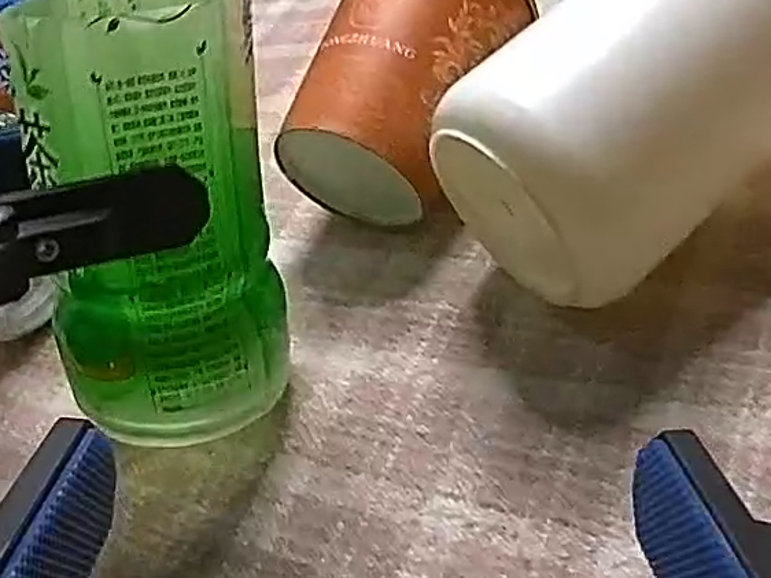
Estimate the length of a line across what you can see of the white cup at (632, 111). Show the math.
Actual size ≈ 6.6 cm
Opposite edges: (550, 10), (713, 209)
Size in the image = sqrt((713 - 550)^2 + (209 - 10)^2) = 257 px
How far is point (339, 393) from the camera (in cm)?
23.7
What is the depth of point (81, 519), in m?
0.099
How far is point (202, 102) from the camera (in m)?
0.180
